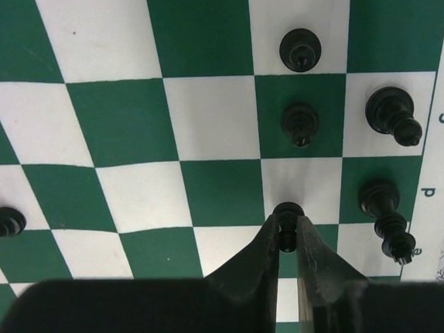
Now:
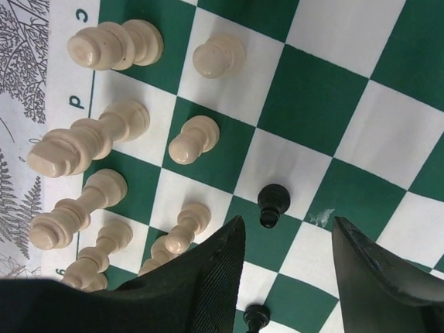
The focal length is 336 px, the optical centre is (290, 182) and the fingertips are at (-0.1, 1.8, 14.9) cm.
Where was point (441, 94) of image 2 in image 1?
[40, 68]
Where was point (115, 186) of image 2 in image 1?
out of view
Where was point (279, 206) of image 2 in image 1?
[2, 227]
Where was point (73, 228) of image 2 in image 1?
out of view
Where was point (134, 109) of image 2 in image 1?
out of view
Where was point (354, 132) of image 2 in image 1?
[15, 133]
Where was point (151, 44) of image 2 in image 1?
out of view
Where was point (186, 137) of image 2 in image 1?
out of view
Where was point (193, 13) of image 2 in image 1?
out of view
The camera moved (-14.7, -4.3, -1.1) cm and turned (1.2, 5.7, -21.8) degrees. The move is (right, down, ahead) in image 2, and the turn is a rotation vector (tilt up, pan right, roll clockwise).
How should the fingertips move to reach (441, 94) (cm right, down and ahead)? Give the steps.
Match in image 1: (40, 68)
Lens distortion: small
Without the rotation = (40, 68) rotated by (-1.2, -5.7, 21.8) degrees = (53, -29)
Parallax in x = 53 - 441 = -388 px
Pixels from centre = 53 - 290 = -237 px
Depth = (focal length * move right - pixels from centre * move ahead) / parallax = (336 * (-14.7) - (-237) * (-1.1)) / (-388) = (-4939.2 - 260.7) / (-388) = -5199.9 / (-388) = 13.4 cm
Right of the camera = (x - centre x) * depth / focal length = (441 - 290) * 13.4 / 336 = 6.0 cm
Down from the camera = (y - centre y) * depth / focal length = (94 - 182) * 13.4 / 336 = -3.5 cm
From the fingertips = (right, down, depth) - fingertips = (6.0, -3.5, 13.4) - (-0.1, 1.8, 14.9) = (6.1, -5.3, -1.5) cm
Is that point where the fingertips would close? no
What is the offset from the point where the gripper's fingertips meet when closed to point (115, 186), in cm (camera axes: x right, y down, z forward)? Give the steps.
Match in image 1: out of view, so can't triangulate
Depth ~ 16.0 cm
Right of the camera = (x - centre x) * depth / focal length = (115 - 290) * 16.0 / 336 = -8.3 cm
Down from the camera = (y - centre y) * depth / focal length = (186 - 182) * 16.0 / 336 = 0.2 cm
From the fingertips = (right, down, depth) - fingertips = (-8.3, 0.2, 16.0) - (-0.1, 1.8, 14.9) = (-8.2, -1.6, 1.1) cm
Is that point where the fingertips would close? no
